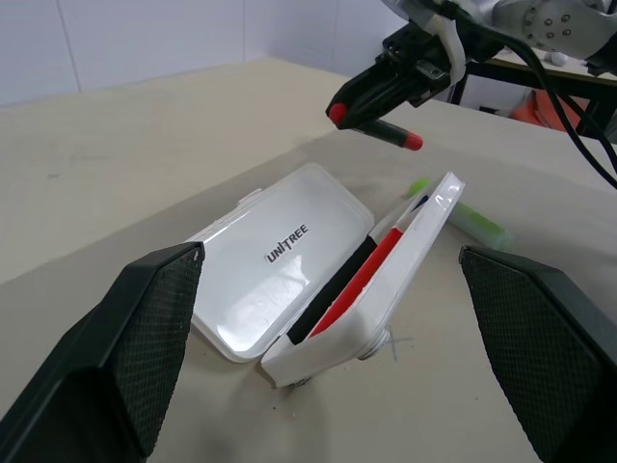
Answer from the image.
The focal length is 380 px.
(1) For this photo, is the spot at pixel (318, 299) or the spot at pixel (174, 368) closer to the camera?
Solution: In this photo, of the spot at pixel (318, 299) and the spot at pixel (174, 368), the one closer to the camera is the spot at pixel (174, 368).
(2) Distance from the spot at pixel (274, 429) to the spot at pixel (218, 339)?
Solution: The straight-line distance between the spot at pixel (218, 339) and the spot at pixel (274, 429) is 5.5 cm.
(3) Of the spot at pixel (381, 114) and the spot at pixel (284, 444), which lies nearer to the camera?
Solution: Looking at the spot at pixel (381, 114) and the spot at pixel (284, 444), what sits nearer the lens is the spot at pixel (284, 444).
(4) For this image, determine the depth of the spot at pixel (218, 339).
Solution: The spot at pixel (218, 339) has a depth from the camera of 20.7 cm.
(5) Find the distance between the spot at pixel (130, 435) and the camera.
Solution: Seen from the camera, the spot at pixel (130, 435) lies at a depth of 6.3 cm.
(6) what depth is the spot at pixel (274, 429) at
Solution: The spot at pixel (274, 429) sits 18.6 cm from the camera.
